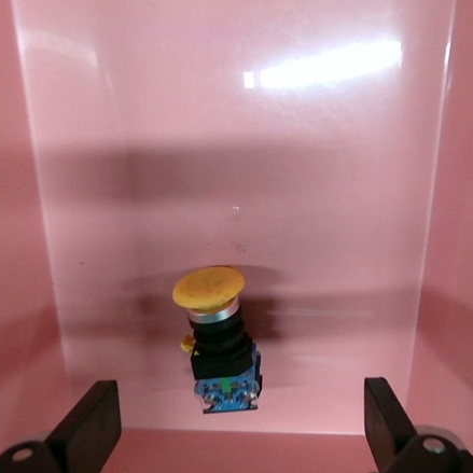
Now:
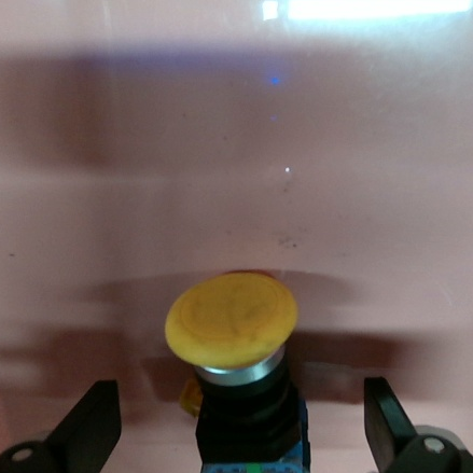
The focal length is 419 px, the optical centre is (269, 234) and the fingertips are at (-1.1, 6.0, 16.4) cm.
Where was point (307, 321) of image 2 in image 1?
[253, 293]
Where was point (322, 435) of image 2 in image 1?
[272, 375]
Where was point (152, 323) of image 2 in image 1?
[164, 300]
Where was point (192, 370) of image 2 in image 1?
[187, 320]
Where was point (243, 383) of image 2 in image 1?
[215, 321]
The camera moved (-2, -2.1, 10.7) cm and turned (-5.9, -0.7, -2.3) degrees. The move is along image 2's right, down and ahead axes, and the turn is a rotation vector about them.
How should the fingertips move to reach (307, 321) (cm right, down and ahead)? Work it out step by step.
In image 1: (253, 293)
Lens distortion: small
Without the rotation = (253, 293) rotated by (5.9, 0.7, 2.3) degrees = (257, 249)
Parallax in y = 249 − 321 = -72 px
Pixels from centre = 249 − 234 = 15 px
Depth = (focal length × move down − pixels from centre × move ahead) / parallax = (419 × (-2.1) − 15 × 10.7) / (-72) = (-879.9 − 160.5) / (-72) = -1040.4 / (-72) = 14.5 cm
Right of the camera = (x − centre x) × depth / focal length = (307 − 269) × 14.5 / 419 = 1.3 cm
Down from the camera = (y − centre y) × depth / focal length = (321 − 234) × 14.5 / 419 = 3.0 cm
Offset = (right, down, depth) − fingertips = (1.3, 3.0, 14.5) − (-1.1, 6.0, 16.4) = (2.4, -3.0, -1.9) cm
Between the fingers? no
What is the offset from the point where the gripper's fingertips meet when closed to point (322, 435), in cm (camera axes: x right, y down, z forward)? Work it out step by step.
In image 1: (272, 375)
Lens distortion: small
Without the rotation = (272, 375) rotated by (5.9, 0.7, 2.3) degrees = (272, 329)
Parallax in y = 329 − 435 = -106 px
Pixels from centre = 329 − 234 = 95 px
Depth = (focal length × move down − pixels from centre × move ahead) / parallax = (419 × (-2.1) − 95 × 10.7) / (-106) = (-879.9 − 1016.5) / (-106) = -1896.4 / (-106) = 17.9 cm
Right of the camera = (x − centre x) × depth / focal length = (322 − 269) × 17.9 / 419 = 2.3 cm
Down from the camera = (y − centre y) × depth / focal length = (435 − 234) × 17.9 / 419 = 8.6 cm
Offset = (right, down, depth) − fingertips = (2.3, 8.6, 17.9) − (-1.1, 6.0, 16.4) = (3.4, 2.6, 1.5) cm
Between the fingers? no
